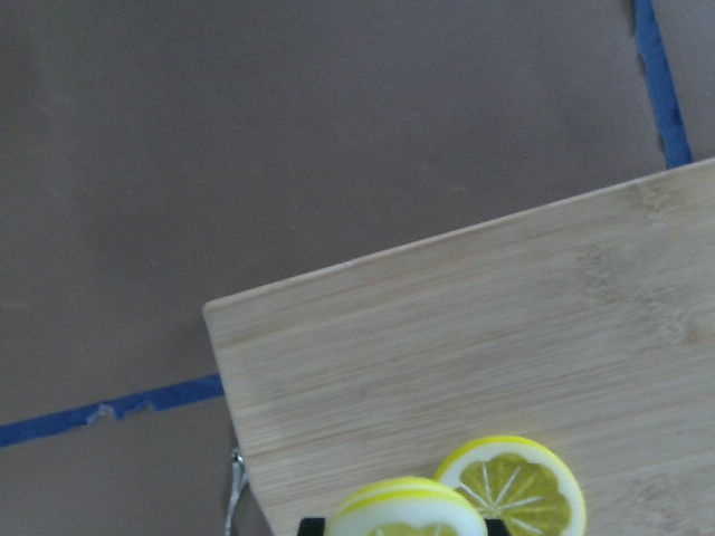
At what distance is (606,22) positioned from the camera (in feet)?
0.747

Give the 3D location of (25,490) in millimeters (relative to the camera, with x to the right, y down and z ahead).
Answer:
(-165, 111, 254)

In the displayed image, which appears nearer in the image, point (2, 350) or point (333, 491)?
point (333, 491)

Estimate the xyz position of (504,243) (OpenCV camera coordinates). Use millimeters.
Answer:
(63, -10, 222)

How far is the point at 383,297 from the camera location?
22.7cm

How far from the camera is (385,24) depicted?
23.4 centimetres

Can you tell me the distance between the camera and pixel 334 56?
0.238m

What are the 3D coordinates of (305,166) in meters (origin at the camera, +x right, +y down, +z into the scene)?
(-0.025, -0.047, 0.245)

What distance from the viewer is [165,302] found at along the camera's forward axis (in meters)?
0.246

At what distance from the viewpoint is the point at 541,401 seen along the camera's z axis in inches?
8.70

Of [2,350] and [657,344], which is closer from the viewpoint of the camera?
[657,344]

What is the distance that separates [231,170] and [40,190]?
0.301 ft

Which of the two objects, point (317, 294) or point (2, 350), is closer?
point (317, 294)

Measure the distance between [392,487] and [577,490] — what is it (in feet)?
0.365

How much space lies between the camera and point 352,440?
0.750ft

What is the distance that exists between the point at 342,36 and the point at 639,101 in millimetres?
137

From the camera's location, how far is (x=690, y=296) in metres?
0.215

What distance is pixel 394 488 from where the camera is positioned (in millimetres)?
139

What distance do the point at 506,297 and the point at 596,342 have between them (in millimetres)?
42

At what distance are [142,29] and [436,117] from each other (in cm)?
14.4
